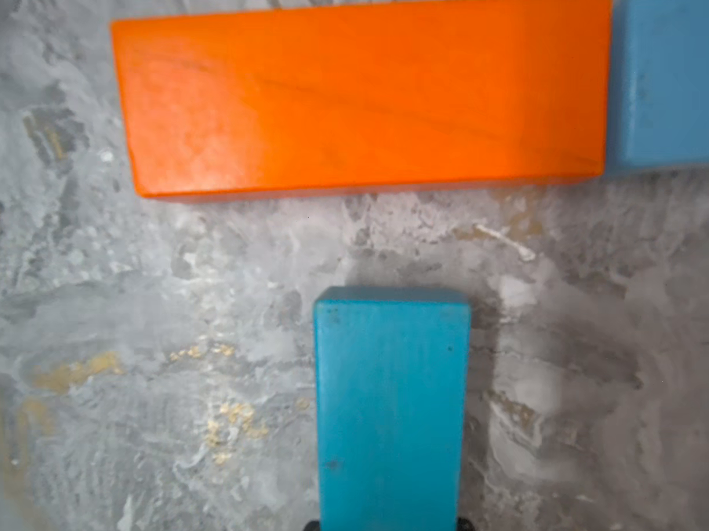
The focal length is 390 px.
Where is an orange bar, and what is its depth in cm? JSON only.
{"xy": [456, 92], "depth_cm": 7.0}
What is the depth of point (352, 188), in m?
0.076
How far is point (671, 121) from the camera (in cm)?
7.0
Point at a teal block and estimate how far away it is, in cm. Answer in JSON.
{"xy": [391, 336], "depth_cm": 7.3}
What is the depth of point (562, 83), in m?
0.069
